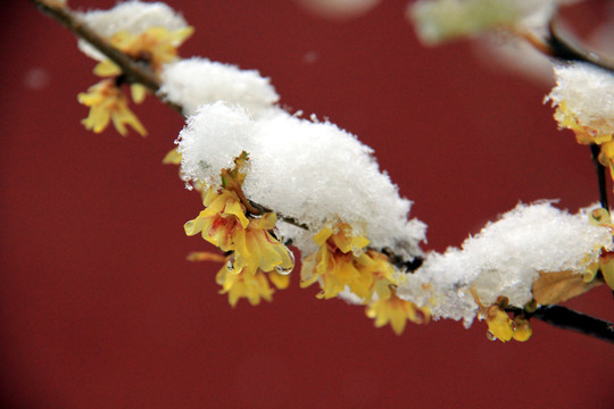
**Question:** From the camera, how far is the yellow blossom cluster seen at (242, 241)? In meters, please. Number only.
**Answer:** 0.151

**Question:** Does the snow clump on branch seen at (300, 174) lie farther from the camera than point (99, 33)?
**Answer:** No.

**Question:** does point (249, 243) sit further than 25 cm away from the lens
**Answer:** No.

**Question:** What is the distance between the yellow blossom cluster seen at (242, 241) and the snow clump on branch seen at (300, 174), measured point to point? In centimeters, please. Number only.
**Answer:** 2.8

